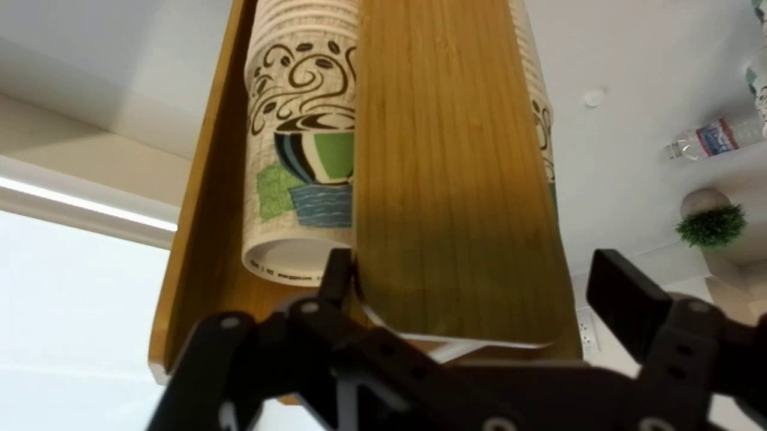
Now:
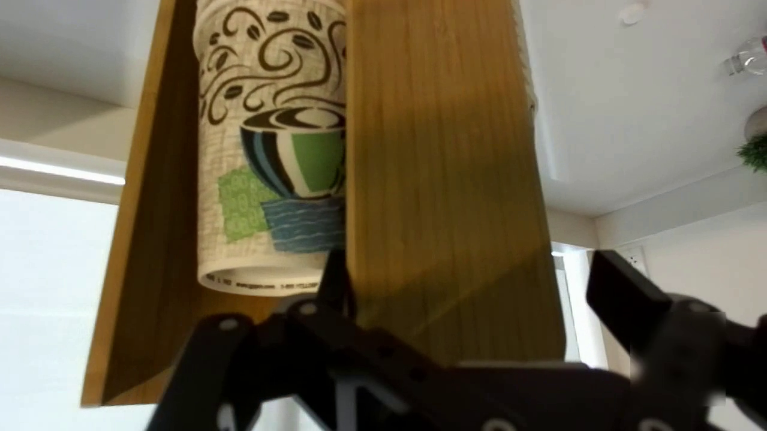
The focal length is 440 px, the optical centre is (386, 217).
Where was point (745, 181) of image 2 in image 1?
[683, 256]
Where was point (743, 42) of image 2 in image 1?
[680, 133]
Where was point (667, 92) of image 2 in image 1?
[619, 169]
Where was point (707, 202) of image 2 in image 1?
[650, 274]
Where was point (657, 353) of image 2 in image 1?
on the gripper
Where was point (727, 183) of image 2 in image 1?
[667, 257]
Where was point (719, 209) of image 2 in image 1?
[661, 280]
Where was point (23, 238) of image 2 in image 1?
out of view
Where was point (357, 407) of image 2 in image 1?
on the gripper
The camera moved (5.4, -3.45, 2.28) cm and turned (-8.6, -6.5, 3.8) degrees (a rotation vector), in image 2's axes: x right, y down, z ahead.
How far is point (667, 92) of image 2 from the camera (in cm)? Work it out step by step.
Match in image 1: (619, 169)
Lens distortion: small
With the camera's turn undone = (619, 169) rotated by (8.6, 6.5, -3.8) degrees = (690, 75)
Shift in x = 690 − 667 = 23 px
Pixels from centre = 690 − 386 = 304 px
Depth = (focal length × move right − pixels from centre × move ahead) ÷ shift = (440 × 5.4 − 304 × 2.28) ÷ 23 = (2376 − 693.12) ÷ 23 = 1682.88 ÷ 23 = 73.2 cm
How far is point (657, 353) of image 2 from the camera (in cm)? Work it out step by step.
Match in image 1: it moves with the camera, so can't triangulate
Depth ≈ 9.2 cm
